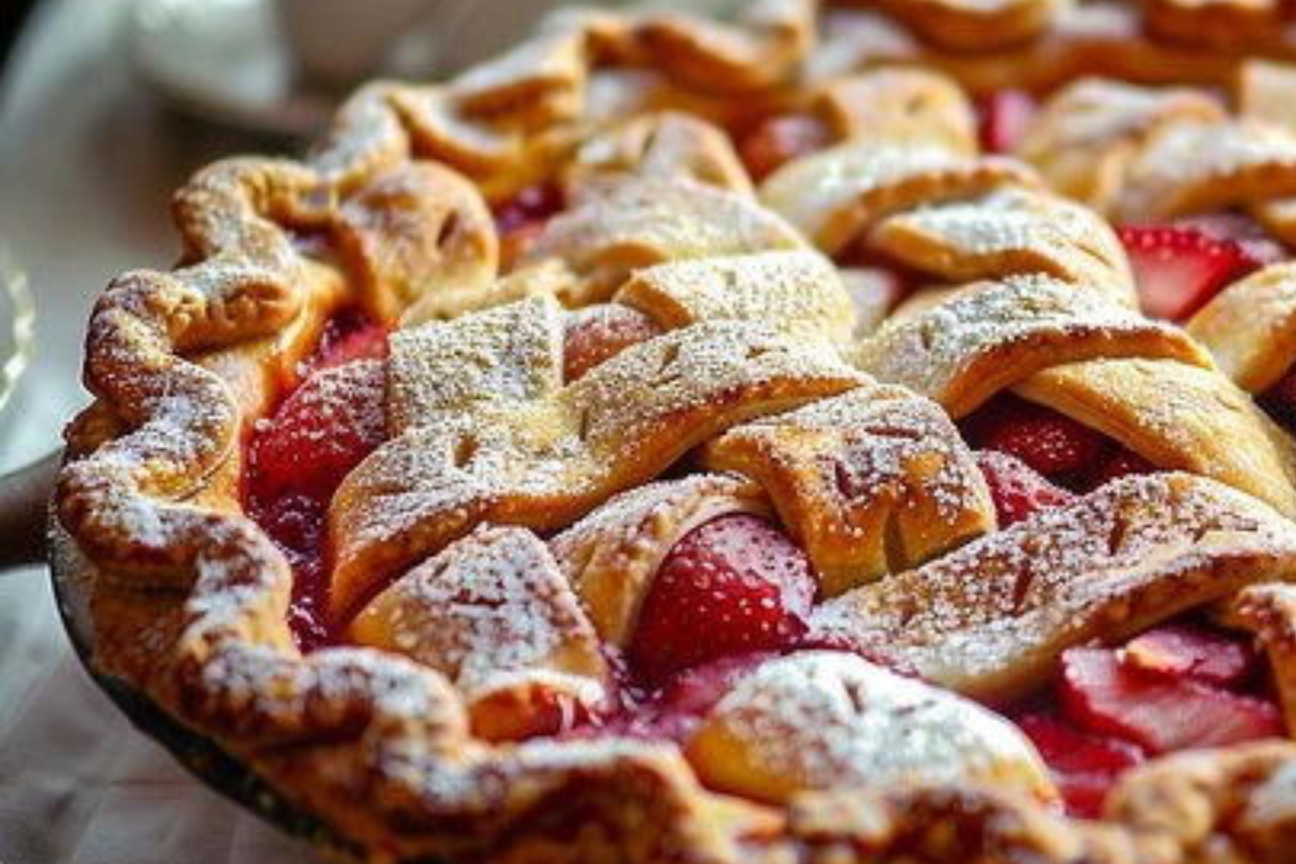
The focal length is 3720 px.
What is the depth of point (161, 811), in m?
0.52
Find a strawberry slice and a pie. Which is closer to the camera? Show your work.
Strawberry slice: at (1156, 705), depth ≈ 45.3 cm
Pie: at (1032, 465), depth ≈ 50.1 cm
Compare the depths: 45.3 < 50.1
Answer: strawberry slice
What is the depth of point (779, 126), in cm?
59.6
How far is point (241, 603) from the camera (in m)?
0.46
